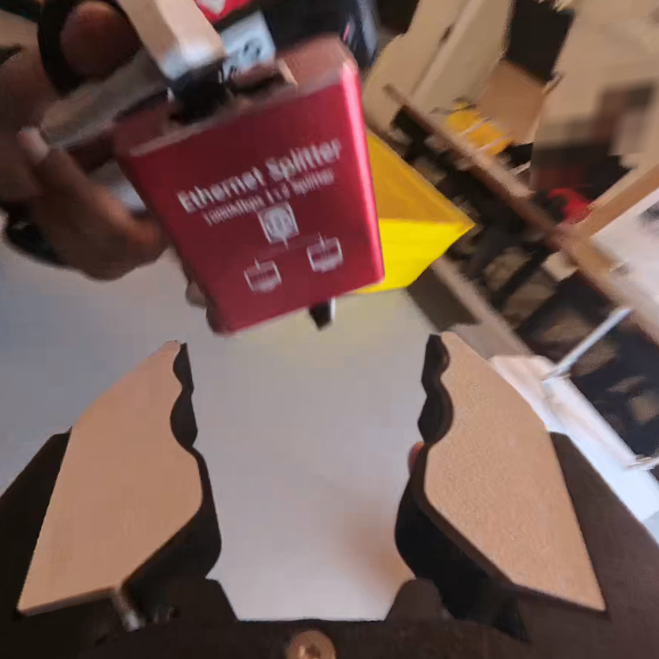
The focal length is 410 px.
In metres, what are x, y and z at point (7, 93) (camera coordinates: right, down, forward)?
(-0.130, -0.094, 0.170)

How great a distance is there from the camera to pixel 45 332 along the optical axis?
0.238 m

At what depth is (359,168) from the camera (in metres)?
0.112

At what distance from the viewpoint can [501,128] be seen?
206.5 cm

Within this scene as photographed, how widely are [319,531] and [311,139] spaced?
0.697 feet

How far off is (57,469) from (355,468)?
0.771ft

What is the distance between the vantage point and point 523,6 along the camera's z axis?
1.783m

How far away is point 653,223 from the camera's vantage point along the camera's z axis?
44.6 cm

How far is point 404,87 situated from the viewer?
5327 millimetres

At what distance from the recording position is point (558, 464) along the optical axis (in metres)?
0.081

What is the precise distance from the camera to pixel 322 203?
11.5 centimetres

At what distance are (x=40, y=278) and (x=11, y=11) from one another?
1.700 ft

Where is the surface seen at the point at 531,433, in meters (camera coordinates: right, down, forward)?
(0.043, 0.023, 0.088)

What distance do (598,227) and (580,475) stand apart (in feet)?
1.580

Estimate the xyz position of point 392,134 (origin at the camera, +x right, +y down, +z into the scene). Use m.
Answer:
(0.746, -2.314, 5.285)

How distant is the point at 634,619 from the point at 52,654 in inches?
3.06

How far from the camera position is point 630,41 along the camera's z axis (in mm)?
4131
